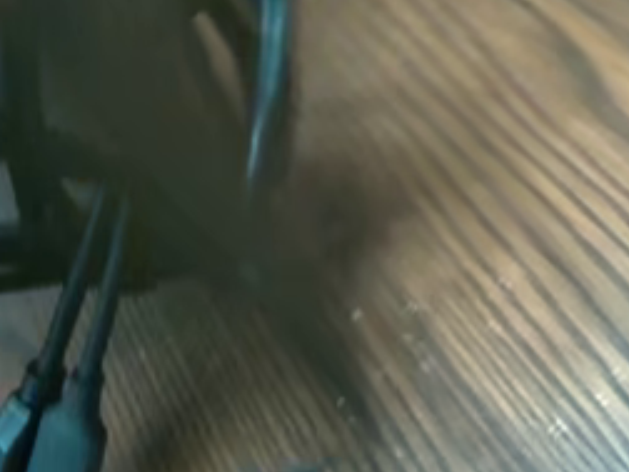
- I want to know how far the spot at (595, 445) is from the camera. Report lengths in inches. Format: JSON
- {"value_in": 5.7}
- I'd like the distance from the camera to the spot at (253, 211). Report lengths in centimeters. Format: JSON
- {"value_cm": 21.3}
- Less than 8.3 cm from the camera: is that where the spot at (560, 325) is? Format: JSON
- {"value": false}
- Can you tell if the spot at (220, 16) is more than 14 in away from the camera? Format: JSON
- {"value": false}
